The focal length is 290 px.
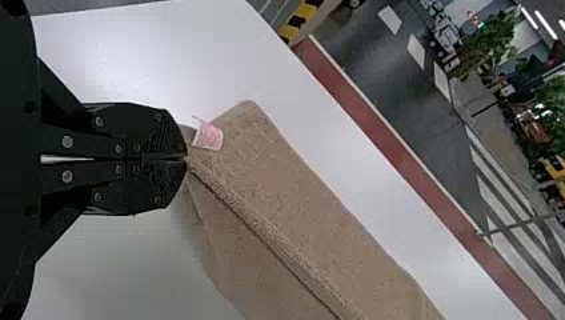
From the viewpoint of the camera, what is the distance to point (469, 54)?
7497 millimetres

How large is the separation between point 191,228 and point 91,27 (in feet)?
0.79

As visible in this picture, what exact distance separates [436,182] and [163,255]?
11.153ft

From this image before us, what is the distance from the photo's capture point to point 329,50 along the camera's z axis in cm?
308.3

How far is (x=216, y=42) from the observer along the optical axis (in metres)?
0.43

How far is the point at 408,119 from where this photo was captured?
3592mm

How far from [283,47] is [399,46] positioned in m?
5.74

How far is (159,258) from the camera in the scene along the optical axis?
23.9cm

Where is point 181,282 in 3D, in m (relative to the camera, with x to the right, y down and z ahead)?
(-0.085, 0.104, 0.241)

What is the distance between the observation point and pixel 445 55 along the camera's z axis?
25.655 feet

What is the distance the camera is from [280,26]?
2.05 metres

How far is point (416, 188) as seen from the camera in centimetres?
272.2

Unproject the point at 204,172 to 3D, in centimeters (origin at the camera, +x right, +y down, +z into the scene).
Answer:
(-8.0, 1.4, 29.6)

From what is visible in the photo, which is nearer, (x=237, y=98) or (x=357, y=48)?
(x=237, y=98)

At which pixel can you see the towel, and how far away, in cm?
(307, 179), 40.9 cm

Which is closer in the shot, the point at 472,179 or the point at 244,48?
the point at 244,48

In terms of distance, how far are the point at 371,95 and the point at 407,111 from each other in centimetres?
81.7

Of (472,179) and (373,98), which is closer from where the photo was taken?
(373,98)
